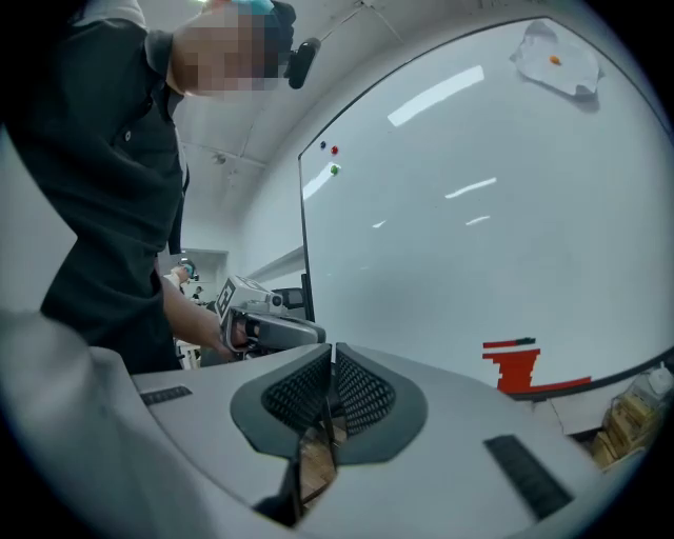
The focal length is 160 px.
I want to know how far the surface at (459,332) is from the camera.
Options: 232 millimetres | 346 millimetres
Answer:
232 millimetres
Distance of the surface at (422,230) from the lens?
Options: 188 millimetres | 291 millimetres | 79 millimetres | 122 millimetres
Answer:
291 millimetres
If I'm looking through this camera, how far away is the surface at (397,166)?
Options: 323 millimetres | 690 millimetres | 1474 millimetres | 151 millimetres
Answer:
323 millimetres
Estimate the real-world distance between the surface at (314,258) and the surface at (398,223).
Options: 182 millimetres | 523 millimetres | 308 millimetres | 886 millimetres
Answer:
308 millimetres
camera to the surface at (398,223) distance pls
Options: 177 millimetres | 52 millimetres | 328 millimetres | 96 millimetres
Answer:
328 millimetres
